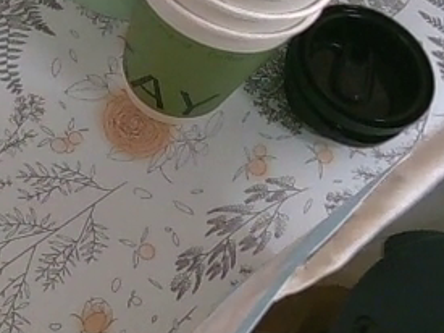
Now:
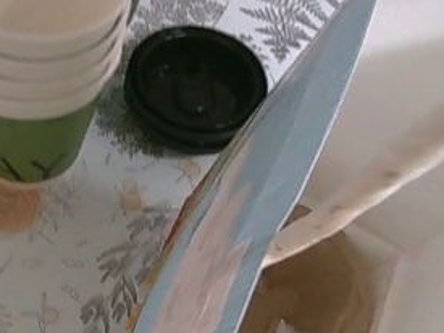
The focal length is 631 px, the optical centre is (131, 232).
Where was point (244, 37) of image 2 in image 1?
[418, 41]
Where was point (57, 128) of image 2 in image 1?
[225, 65]
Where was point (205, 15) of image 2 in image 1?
[383, 6]
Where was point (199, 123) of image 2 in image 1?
[350, 109]
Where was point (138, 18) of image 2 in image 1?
out of view
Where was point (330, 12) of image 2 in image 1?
out of view
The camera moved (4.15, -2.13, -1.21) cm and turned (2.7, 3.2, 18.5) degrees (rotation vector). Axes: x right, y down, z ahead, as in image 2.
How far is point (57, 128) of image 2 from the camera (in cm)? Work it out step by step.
Same point in image 1: (225, 65)
Lens distortion: small
Corrected for the turn = (225, 65) rotated by (-2.7, -3.2, -18.5) degrees = (137, 81)
Shift in x = 137 - 57 = 80 px
Pixels from centre = 137 - 131 = 6 px
Depth = (focal length * move right - pixels from centre * move ahead) / shift = (631 * 4.15 - 6 * (-1.21)) / 80 = (2618.65 - (-7.26)) / 80 = 2625.91 / 80 = 32.8 cm
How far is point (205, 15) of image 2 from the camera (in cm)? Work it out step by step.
Same point in image 1: (383, 6)
Lens distortion: small
Corrected for the turn = (383, 6) rotated by (-2.7, -3.2, -18.5) degrees = (263, -18)
Shift in x = 263 - 205 = 58 px
Pixels from centre = 263 - 131 = 132 px
Depth = (focal length * move right - pixels from centre * move ahead) / shift = (631 * 4.15 - 132 * (-1.21)) / 58 = (2618.65 - (-159.72)) / 58 = 2778.37 / 58 = 47.9 cm
